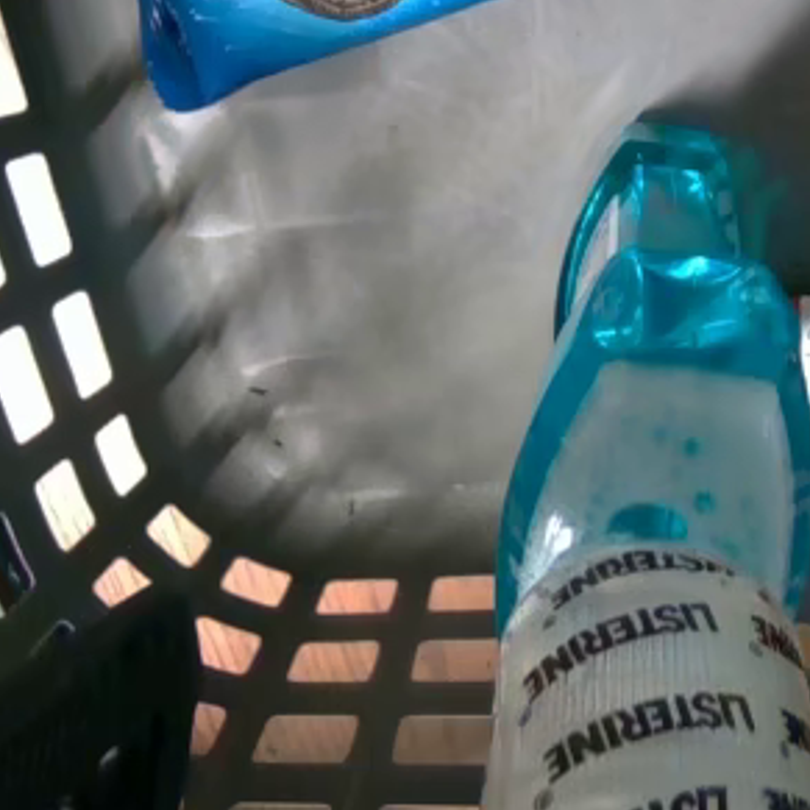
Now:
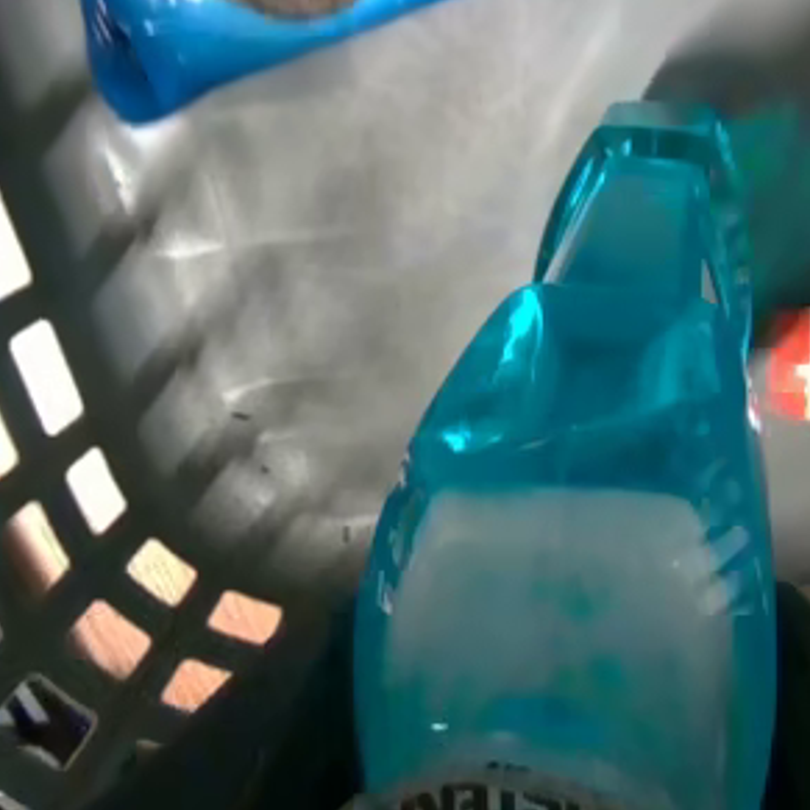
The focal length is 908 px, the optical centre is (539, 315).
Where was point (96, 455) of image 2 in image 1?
[121, 421]
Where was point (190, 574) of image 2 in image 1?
[205, 539]
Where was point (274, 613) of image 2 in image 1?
[283, 579]
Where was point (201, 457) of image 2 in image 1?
[218, 429]
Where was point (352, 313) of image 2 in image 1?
[370, 295]
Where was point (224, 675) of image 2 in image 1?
[238, 631]
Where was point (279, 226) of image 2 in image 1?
[305, 211]
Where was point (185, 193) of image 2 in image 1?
[219, 177]
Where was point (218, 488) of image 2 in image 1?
[232, 459]
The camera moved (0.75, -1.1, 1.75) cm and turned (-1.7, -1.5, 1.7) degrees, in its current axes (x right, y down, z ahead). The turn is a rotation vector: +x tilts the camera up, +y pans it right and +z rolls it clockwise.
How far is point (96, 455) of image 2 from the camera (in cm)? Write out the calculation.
Same point in image 1: (121, 421)
Lens distortion: small
With the camera's turn undone = (121, 421) rotated by (1.7, 1.5, -1.7) degrees = (154, 405)
Disparity in x = 154 - 96 = 58 px
Pixels from centre = 154 - 539 = -385 px
Depth = (focal length × move right - pixels from centre × move ahead) / disparity = (908 × 0.75 - (-385) × 1.75) / 58 = (681 - (-673.75)) / 58 = 1354.75 / 58 = 23.4 cm
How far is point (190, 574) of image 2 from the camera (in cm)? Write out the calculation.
Same point in image 1: (205, 539)
Lens distortion: small
With the camera's turn undone = (205, 539) rotated by (1.7, 1.5, -1.7) degrees = (240, 518)
Disparity in y = 518 - 574 = -56 px
Pixels from centre = 518 - 315 = 203 px
Depth = (focal length × move down - pixels from centre × move ahead) / disparity = (908 × (-1.1) - 203 × 1.75) / (-56) = (-998.8 - 355.25) / (-56) = -1354.05 / (-56) = 24.2 cm
